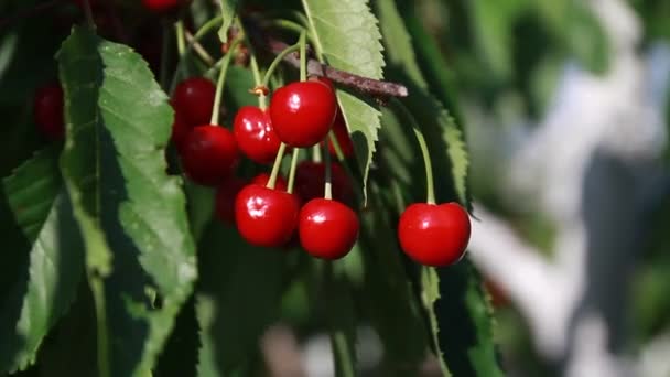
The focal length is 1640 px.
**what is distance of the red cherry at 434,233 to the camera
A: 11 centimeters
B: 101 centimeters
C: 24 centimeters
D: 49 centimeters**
D

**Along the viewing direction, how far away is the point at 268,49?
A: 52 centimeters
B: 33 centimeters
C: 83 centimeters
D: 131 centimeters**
A

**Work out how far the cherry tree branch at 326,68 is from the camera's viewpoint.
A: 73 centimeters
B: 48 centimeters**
B

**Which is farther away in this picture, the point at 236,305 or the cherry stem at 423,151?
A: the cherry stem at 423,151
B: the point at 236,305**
B

